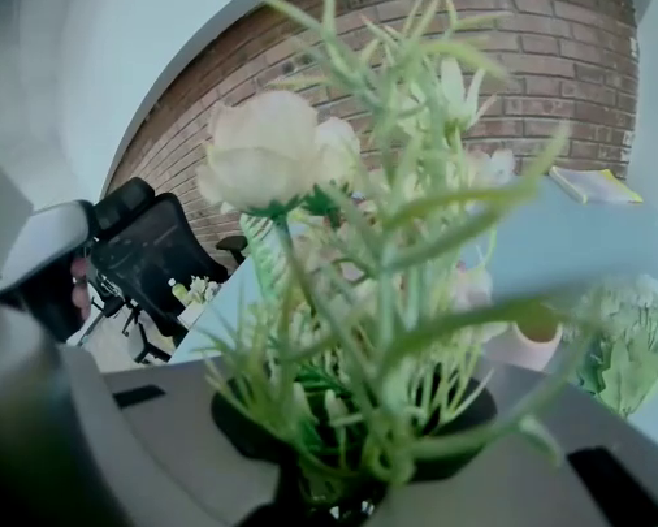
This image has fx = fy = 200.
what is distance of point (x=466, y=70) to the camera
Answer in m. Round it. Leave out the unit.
0.28
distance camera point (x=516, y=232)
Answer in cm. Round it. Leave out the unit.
27
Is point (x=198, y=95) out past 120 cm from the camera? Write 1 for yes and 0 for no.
0
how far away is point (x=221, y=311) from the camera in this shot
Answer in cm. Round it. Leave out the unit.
40
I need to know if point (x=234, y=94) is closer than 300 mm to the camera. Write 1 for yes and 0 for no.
0
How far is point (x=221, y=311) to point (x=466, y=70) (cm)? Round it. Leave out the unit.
82
